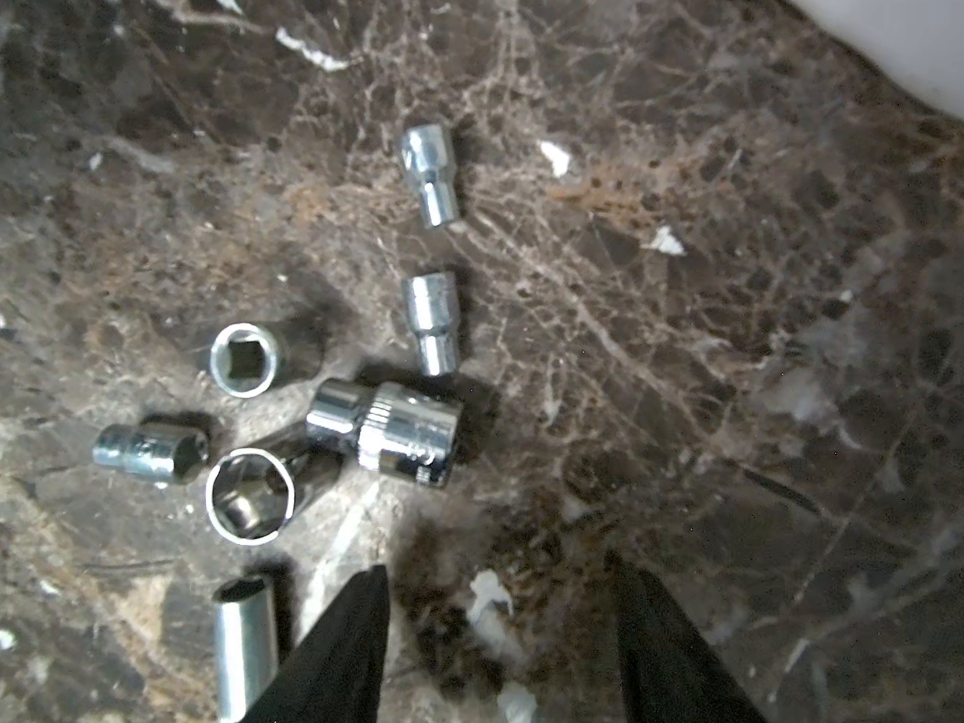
<question>What horizontal-and-vertical displacement aligns the gripper with the thin socket near x=155, y=450?
a: 0.070 m to the left and 0.023 m down b: 0.070 m to the right and 0.023 m up c: 0.070 m to the right and 0.023 m down d: 0.070 m to the left and 0.023 m up</question>
<answer>d: 0.070 m to the left and 0.023 m up</answer>
<question>How far apart sideways are the gripper tips and the short socket near x=425, y=143, and in what direction?</question>
<answer>0.014 m to the left.</answer>
<question>For this image, determine the depth of the thin socket near x=155, y=450.
a: 0.168 m b: 0.054 m c: 0.095 m</question>
<answer>c: 0.095 m</answer>
<question>The short socket near x=425, y=143 is how far from the camera?
a: 0.092 m b: 0.151 m c: 0.056 m</question>
<answer>a: 0.092 m</answer>
